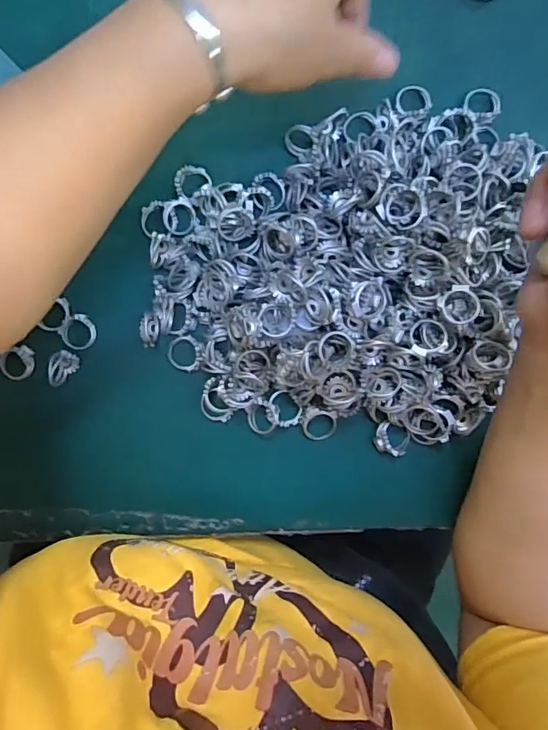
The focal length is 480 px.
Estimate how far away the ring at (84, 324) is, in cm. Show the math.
Endpoints: (57, 332), (97, 332)
True span ~ 2.4 cm
Span in the image = 97 - 57 = 40 px
Depth = focal length * true span / span in the image = 480 * 2.4 / 40 = 28.8 cm
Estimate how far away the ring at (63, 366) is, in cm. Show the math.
Endpoints: (61, 349), (61, 385)
True span ~ 2.2 cm
Span in the image = 385 - 349 = 36 px
Depth = focal length * true span / span in the image = 480 * 2.2 / 36 = 29.3 cm
